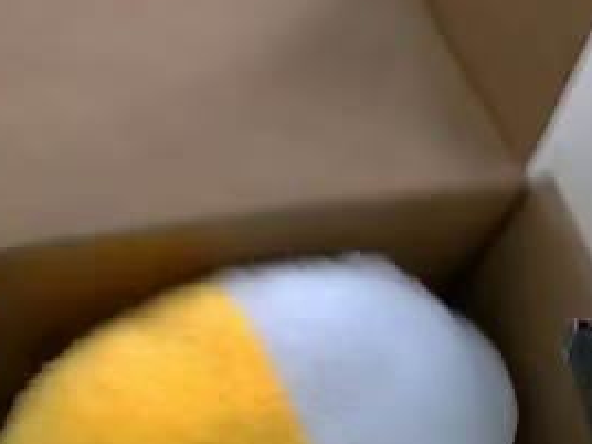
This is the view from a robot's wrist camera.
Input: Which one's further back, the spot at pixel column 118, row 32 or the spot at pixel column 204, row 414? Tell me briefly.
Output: The spot at pixel column 118, row 32 sits farther back.
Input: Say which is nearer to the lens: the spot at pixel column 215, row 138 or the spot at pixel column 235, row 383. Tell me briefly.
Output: That's the spot at pixel column 235, row 383.
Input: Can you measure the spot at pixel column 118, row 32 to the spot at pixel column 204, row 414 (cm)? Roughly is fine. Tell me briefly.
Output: My estimate is 10 cm.
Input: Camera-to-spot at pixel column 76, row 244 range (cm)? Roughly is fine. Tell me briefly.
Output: Estimated at 16 cm.
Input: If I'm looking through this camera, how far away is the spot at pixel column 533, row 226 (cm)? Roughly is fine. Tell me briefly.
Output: I'd estimate 18 cm.
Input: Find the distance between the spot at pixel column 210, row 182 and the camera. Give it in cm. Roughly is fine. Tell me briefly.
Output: It's roughly 17 cm from the lens.
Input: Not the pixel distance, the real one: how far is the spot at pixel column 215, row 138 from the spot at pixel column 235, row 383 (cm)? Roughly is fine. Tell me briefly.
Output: Roughly 6 cm.
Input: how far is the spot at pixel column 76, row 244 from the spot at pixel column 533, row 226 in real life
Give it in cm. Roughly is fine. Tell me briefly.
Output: roughly 9 cm
